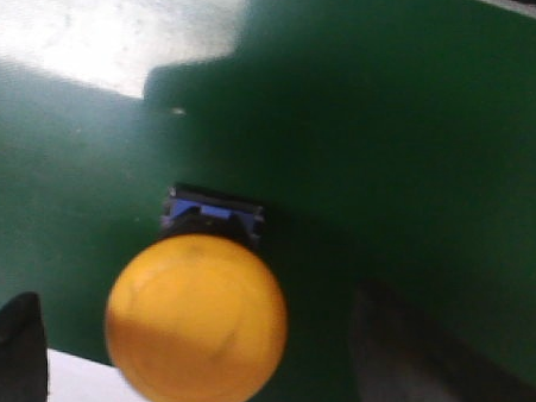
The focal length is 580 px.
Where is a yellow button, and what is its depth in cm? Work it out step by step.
Pixel: (194, 308)
Edge pixels: (106, 324), (285, 324)
Size in pixels = 285 − 106 = 179 px
True size ≈ 3.7 cm
Depth = focal length × true size / size in pixels = 580 × 3.7 / 179 = 12.0 cm
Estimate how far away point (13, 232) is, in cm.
19.4
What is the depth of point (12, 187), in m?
0.192
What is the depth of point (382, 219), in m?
0.190
